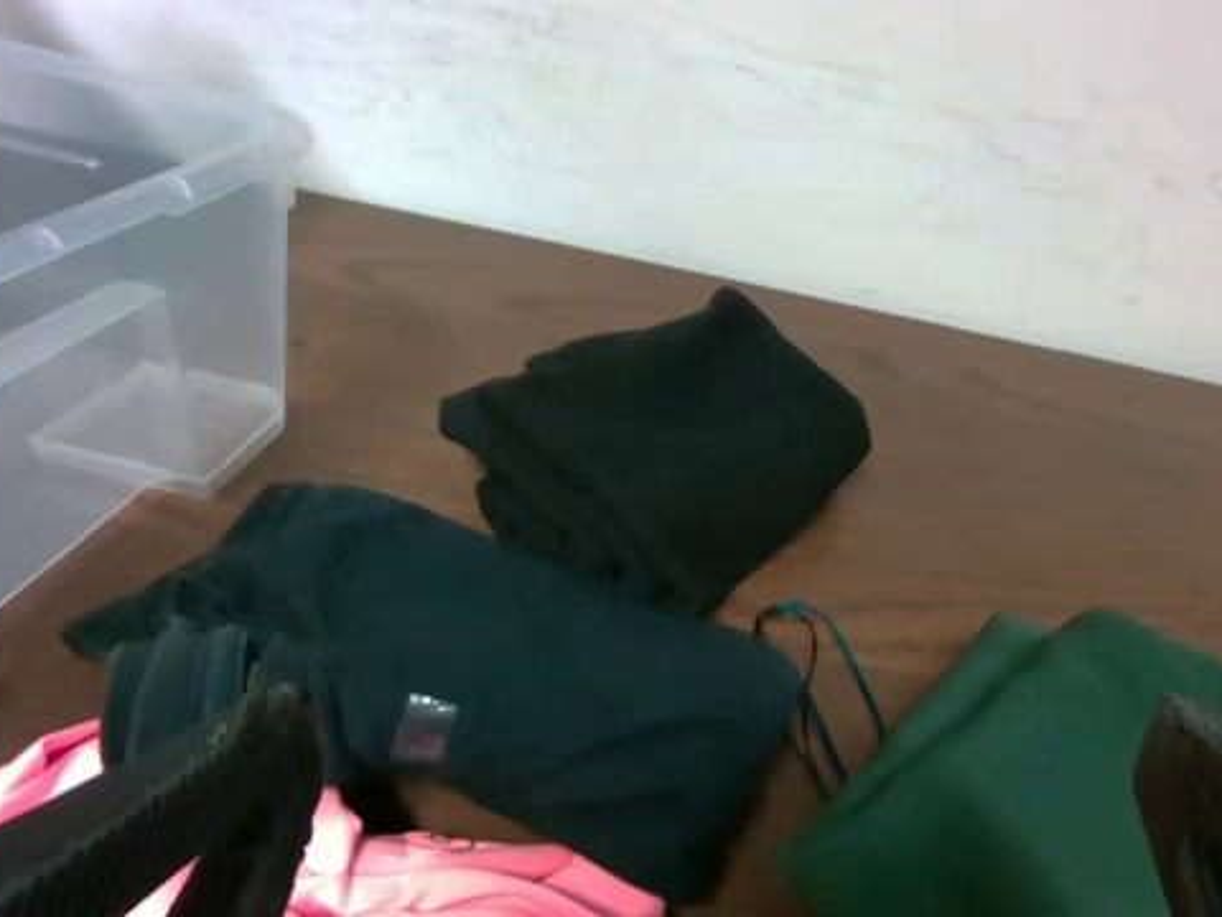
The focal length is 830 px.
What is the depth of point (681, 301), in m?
0.575
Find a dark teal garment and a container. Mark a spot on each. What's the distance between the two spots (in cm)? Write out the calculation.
Dark teal garment: at (609, 739), depth ≈ 23.2 cm
Container: at (77, 174), depth ≈ 33.3 cm
Gap in the image plane ≈ 30.2 cm
Depth gap = 33.3 - 23.2 = 10.1 cm
Total distance = √(gap in the image plane² + depth gap²) = √(30.2² + 10.1²) = 31.8 cm
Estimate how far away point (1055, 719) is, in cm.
24.1
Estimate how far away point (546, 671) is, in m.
0.244
